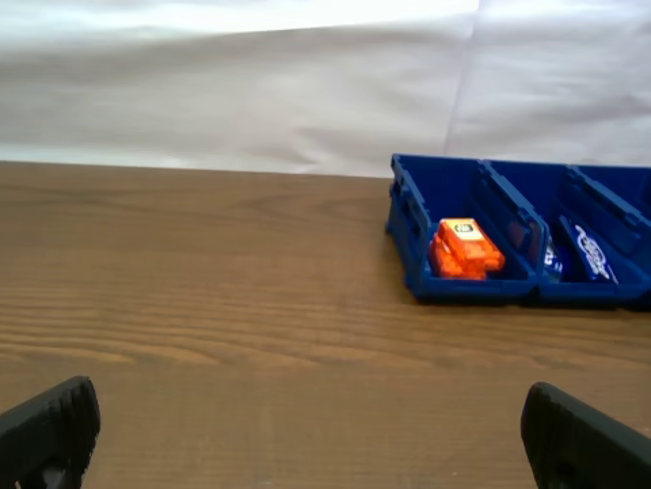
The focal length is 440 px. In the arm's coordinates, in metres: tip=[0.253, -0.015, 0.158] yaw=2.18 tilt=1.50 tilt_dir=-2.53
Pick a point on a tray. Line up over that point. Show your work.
Tray: at (474, 288)
Spot straight below the gripper: below the image
Gap right in the image ≈ 0.137 m
Gap up in the image ≈ 0.241 m
Image right, in the arm's axes = (cos(yaw), sin(yaw)) = (cos(2.18), sin(2.18)) = (-0.572, 0.820)
Image up, in the arm's axes = (-sin(yaw), cos(yaw)) = (-0.820, -0.572)
Move = gap right × image right + gap up × image up = 0.137 × (-0.572, 0.820) + 0.241 × (-0.820, -0.572) = (-0.276, -0.026) m
Goal = tip + move = (0.253, -0.015) + (-0.276, -0.026) = (-0.023, -0.041) m
Length of the move = √((-0.276)² + (-0.026)²) = 0.277 m
Lined up before the move (within 0.02 m)? 0.277 ≥ 0.02, so no
